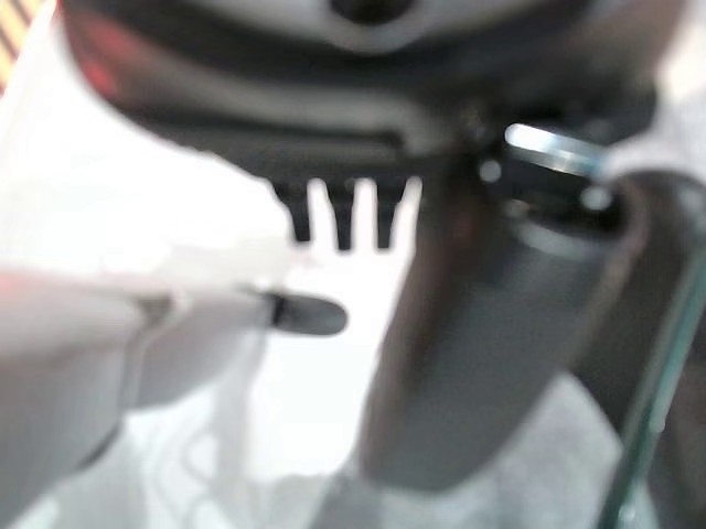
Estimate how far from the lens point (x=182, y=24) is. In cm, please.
approximately 5.0cm
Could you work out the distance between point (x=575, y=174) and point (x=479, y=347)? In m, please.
approximately 0.039m
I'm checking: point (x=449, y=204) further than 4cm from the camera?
yep
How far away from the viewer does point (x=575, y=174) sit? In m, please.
approximately 0.062m
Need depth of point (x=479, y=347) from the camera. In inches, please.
approximately 2.9in
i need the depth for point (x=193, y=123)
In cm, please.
approximately 6.1cm
